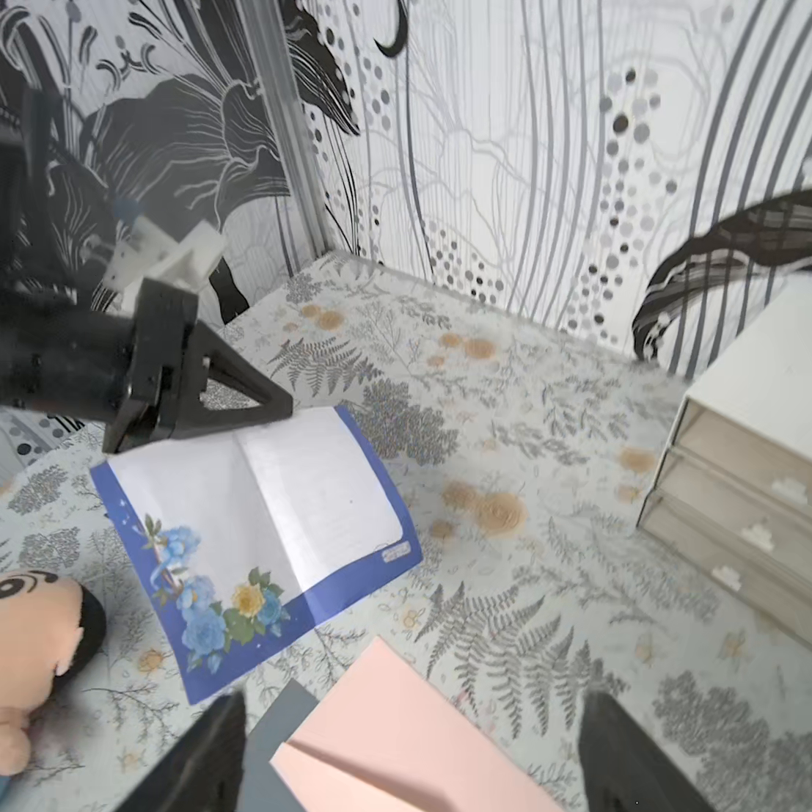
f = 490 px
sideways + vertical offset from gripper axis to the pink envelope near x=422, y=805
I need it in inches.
right 0.2, down 10.3

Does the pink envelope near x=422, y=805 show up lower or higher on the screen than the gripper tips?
lower

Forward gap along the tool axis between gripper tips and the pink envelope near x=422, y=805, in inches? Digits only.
5.1

